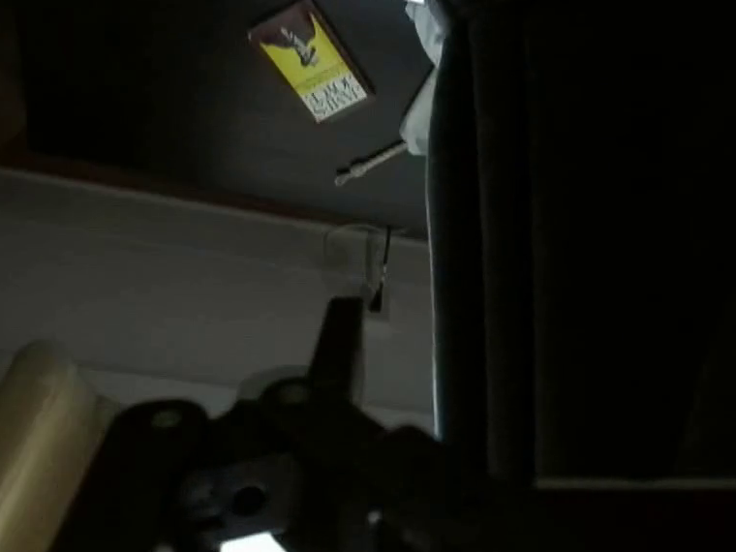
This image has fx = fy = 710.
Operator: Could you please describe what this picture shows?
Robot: A dimly lit room seen past a black gripper, with a yellow, white and maroon book on a dark surface, a pale wall, and dark material filling the right side.
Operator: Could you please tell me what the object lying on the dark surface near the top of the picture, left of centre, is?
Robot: A book
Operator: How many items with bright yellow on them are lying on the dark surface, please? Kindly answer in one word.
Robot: One
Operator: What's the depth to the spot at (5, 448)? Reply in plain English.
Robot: Along the camera's viewing axis, the spot at (5, 448) is 1.039 meters out.
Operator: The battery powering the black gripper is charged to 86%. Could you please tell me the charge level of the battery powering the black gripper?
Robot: The battery powering the black gripper is charged to 86%.
